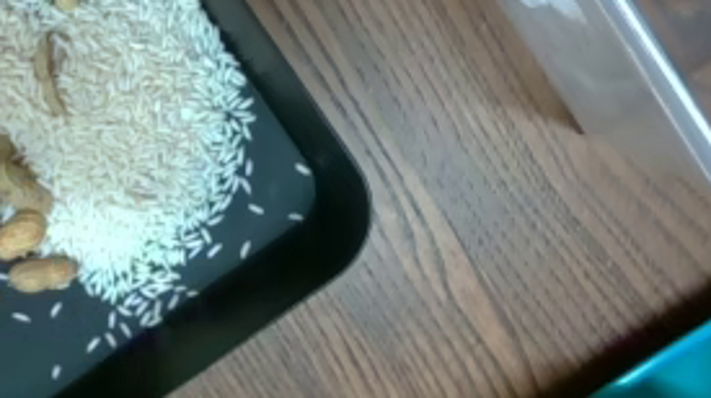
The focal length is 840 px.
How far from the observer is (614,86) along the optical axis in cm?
29.9

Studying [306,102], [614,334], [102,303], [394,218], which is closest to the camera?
[306,102]

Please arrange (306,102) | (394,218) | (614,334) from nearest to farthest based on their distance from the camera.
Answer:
1. (306,102)
2. (394,218)
3. (614,334)

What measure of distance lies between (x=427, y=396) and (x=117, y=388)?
0.386 ft

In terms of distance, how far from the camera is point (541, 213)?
0.328m

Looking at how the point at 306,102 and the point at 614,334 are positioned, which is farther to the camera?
the point at 614,334

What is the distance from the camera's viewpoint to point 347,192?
0.935 feet

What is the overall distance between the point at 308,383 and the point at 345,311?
0.101 feet

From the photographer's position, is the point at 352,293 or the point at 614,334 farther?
the point at 614,334

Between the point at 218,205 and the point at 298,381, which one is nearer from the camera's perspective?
the point at 218,205

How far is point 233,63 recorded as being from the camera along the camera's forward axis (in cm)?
28.8

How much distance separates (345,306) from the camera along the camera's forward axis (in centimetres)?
31.8

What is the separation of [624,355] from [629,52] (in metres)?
0.159

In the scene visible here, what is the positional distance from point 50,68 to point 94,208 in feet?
0.166

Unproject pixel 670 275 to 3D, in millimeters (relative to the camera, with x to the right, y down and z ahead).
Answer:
(118, 28, 345)

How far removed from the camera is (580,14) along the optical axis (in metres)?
0.286

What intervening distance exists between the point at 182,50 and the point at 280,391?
5.19 inches

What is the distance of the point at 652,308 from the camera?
346 millimetres

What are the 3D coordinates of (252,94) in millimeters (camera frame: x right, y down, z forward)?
(-37, -37, 292)

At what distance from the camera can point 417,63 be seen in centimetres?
30.6

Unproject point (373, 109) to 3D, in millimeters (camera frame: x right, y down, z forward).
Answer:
(6, -32, 306)

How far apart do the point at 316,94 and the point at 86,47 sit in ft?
0.270

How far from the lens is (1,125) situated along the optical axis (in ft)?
0.882
